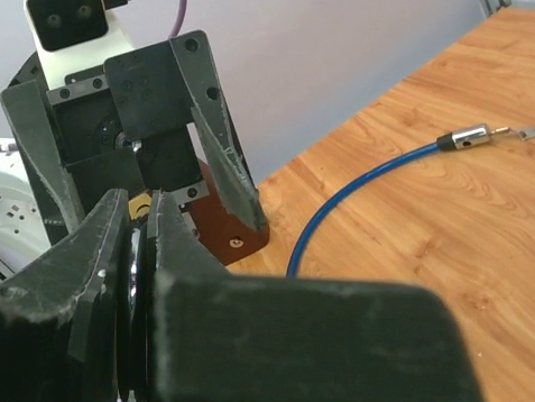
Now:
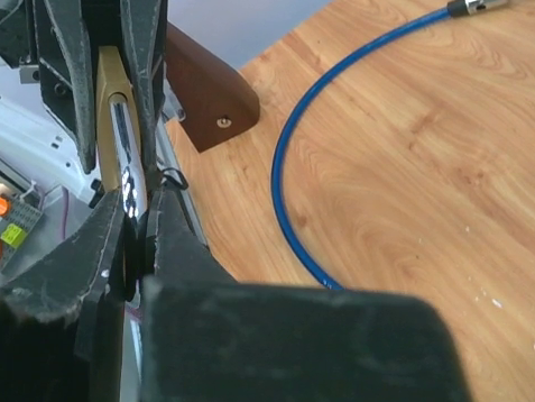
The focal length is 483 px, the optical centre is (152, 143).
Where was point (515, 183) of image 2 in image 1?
[519, 309]
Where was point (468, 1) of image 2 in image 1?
[455, 137]
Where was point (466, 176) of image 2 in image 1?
[472, 301]
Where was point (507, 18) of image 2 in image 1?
[491, 154]
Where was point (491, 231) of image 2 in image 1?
[503, 357]
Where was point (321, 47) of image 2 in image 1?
[324, 174]
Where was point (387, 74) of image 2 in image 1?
[388, 201]
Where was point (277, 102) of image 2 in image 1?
[286, 224]
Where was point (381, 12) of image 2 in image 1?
[378, 144]
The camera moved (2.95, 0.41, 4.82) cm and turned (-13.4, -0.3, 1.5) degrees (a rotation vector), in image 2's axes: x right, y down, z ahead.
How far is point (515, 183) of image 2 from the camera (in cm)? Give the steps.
Same point in image 1: (519, 309)
Lens distortion: too large to triangulate
Depth ~ 42.6 cm
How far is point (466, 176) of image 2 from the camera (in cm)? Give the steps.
Same point in image 1: (472, 301)
Lens distortion: small
Corrected for the turn = (472, 301) rotated by (13.4, 0.3, -1.5) degrees = (464, 175)
Parallax in x = 464 - 466 = -2 px, too small to triangulate
Depth ~ 45.9 cm
